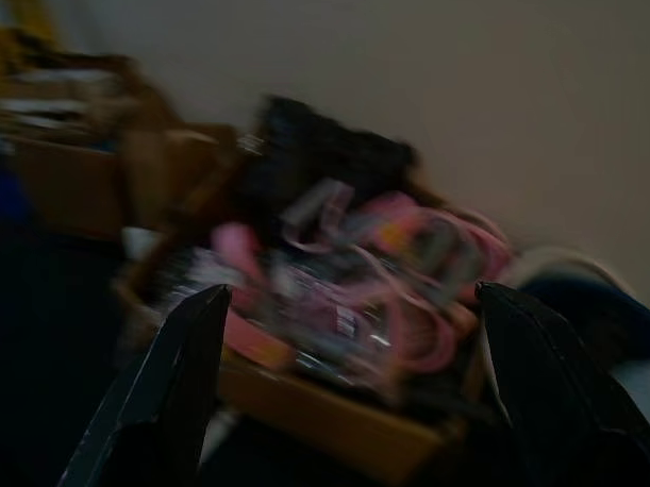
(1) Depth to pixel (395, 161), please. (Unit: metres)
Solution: The camera is 0.728 metres from pixel (395, 161).
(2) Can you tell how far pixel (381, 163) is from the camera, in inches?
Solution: That's 28.5 inches.
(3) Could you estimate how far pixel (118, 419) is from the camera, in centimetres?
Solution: 6.3 centimetres or so.
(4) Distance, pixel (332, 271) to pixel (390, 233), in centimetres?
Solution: Looks like 10.4 centimetres.
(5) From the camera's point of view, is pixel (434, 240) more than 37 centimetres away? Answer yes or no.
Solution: Yes.
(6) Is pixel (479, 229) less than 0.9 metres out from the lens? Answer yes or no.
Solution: Yes.
